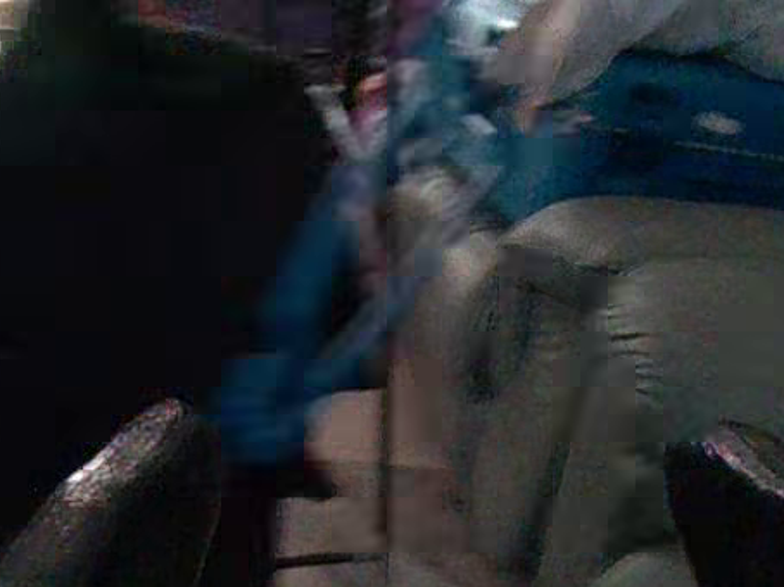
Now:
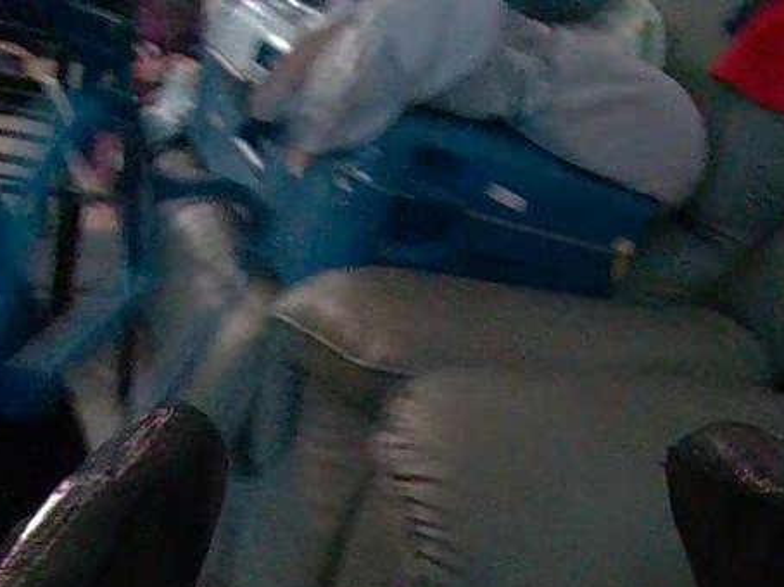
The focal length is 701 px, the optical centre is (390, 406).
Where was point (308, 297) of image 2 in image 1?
[533, 225]
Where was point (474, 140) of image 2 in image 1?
[685, 73]
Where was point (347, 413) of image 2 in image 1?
[571, 313]
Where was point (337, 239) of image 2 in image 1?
[560, 176]
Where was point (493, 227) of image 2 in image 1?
[707, 153]
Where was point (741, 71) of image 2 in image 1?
out of view
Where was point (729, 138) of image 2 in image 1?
out of view
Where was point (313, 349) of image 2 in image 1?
[541, 263]
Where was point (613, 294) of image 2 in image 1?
out of view
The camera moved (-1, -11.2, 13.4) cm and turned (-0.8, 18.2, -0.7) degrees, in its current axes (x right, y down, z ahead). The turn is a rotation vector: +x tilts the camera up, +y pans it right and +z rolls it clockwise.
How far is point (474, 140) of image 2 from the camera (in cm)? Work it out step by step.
In image 1: (685, 73)
Lens distortion: small
Corrected for the turn = (685, 73) rotated by (0.8, -18.2, 0.7) degrees = (451, 89)
Shift in y = 89 - 140 = -51 px
Pixels from centre = 89 - 406 = -317 px
Depth = (focal length * move down - pixels from centre * move ahead) / shift = (701 * (-11.2) - (-317) * 13.4) / (-51) = (-7851.2 - (-4247.8)) / (-51) = -3603.4 / (-51) = 70.7 cm
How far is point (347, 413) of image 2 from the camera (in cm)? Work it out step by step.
In image 1: (571, 313)
Lens distortion: small
Corrected for the turn = (571, 313) rotated by (0.8, -18.2, 0.7) degrees = (346, 307)
Shift in y = 307 - 413 = -106 px
Pixels from centre = 307 - 406 = -99 px
Depth = (focal length * move down - pixels from centre * move ahead) / shift = (701 * (-11.2) - (-99) * 13.4) / (-106) = (-7851.2 - (-1326.6)) / (-106) = -6524.6 / (-106) = 61.6 cm
